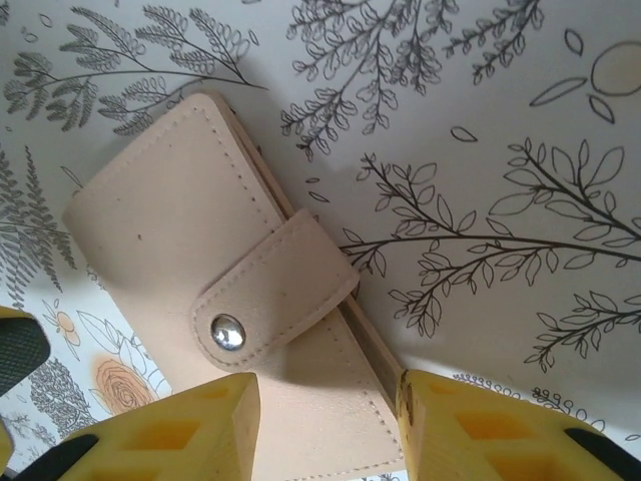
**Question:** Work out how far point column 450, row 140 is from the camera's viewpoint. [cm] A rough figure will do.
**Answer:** 8 cm

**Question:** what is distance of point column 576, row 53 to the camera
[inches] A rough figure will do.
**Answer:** 3 in

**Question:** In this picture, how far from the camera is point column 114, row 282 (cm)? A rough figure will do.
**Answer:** 11 cm

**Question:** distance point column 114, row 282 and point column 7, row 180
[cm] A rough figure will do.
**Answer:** 9 cm

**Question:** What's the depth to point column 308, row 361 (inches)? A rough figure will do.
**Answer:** 4 in

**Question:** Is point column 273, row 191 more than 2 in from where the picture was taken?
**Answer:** yes

